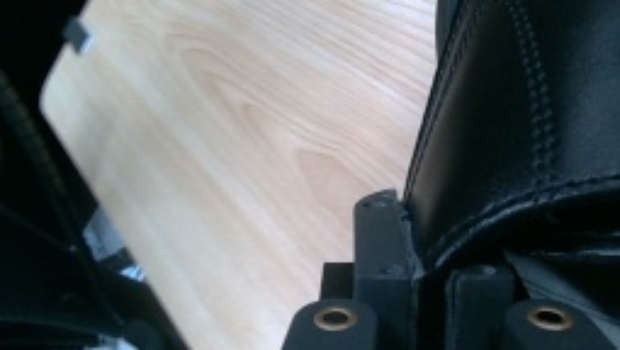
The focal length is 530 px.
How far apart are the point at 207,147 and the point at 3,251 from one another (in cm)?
20.1

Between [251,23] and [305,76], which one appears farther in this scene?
[251,23]

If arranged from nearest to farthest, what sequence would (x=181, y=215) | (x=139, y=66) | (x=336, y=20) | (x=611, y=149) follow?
(x=611, y=149) → (x=336, y=20) → (x=181, y=215) → (x=139, y=66)

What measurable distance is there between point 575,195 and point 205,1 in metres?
0.352

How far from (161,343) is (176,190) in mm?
99

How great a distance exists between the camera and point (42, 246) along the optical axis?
1.464 feet

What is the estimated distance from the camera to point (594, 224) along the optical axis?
0.254ft

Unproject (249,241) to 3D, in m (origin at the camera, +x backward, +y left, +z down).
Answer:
(-0.295, 0.033, 0.037)

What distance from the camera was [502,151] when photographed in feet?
0.277

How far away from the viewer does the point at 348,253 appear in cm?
24.8

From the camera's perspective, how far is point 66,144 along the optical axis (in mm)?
463

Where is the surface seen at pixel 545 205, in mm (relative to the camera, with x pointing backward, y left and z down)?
(-75, -35, 4)

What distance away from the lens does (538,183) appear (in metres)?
0.077

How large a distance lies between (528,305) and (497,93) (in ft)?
0.125

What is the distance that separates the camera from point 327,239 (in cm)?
26.0

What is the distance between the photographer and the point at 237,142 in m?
0.323

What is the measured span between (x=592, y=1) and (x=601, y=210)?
0.125 ft

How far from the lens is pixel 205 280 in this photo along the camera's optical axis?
311 millimetres

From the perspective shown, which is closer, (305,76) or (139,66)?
(305,76)

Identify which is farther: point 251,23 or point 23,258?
point 23,258

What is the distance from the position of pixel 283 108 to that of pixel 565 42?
0.740ft

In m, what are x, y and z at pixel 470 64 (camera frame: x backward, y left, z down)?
(-0.105, -0.033, -0.022)

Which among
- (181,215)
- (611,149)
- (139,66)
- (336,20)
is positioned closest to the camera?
(611,149)
